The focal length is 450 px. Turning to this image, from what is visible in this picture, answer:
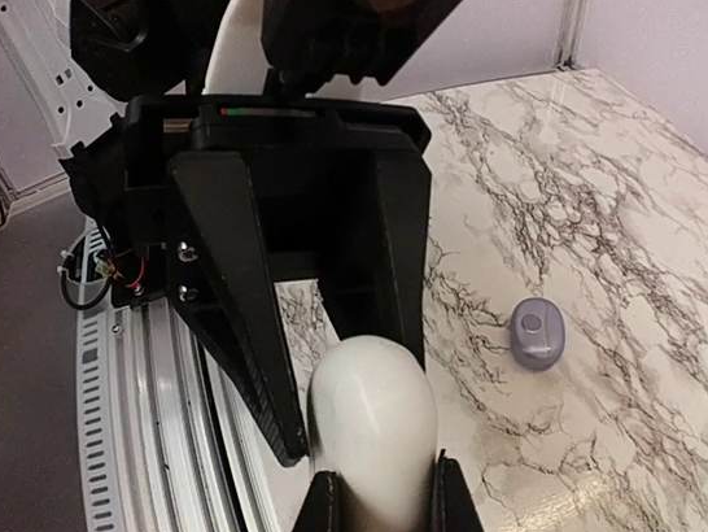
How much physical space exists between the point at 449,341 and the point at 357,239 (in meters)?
0.26

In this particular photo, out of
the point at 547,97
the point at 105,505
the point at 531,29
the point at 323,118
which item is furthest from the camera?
the point at 531,29

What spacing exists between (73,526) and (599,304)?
0.51m

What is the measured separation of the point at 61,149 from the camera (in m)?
0.33

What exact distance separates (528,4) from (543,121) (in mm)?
269

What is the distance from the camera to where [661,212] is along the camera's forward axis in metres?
0.45

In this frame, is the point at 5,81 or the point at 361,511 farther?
the point at 5,81

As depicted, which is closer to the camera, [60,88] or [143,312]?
[60,88]

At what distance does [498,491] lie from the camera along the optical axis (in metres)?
0.29

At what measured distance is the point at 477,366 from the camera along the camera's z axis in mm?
356

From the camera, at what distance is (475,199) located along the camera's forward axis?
48.1cm

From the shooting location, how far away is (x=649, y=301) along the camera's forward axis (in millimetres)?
378

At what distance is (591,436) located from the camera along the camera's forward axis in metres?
0.30

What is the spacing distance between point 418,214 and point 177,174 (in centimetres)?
6.8

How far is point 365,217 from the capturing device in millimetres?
133

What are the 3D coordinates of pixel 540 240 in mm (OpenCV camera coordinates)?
(193, -26, 437)

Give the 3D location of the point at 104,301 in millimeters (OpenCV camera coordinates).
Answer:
(-265, 38, 424)

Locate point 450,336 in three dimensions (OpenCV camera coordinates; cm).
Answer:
(8.3, 6.1, 37.7)

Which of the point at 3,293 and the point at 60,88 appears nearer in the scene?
the point at 60,88

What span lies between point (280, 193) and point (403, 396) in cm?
7.4

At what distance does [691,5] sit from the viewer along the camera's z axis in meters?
0.45

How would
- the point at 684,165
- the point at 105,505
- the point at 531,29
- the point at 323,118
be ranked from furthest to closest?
the point at 531,29 > the point at 684,165 > the point at 105,505 > the point at 323,118

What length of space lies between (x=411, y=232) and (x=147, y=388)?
1.085 ft
